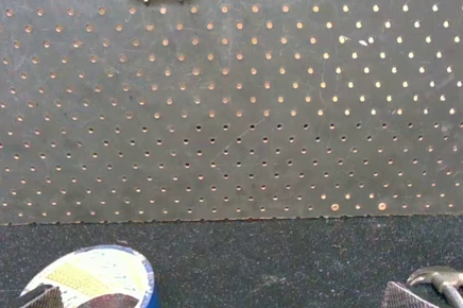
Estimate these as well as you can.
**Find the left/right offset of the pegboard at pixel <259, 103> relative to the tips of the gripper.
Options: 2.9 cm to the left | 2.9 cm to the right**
2.9 cm to the right

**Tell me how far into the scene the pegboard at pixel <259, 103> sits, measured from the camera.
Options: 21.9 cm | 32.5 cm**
32.5 cm

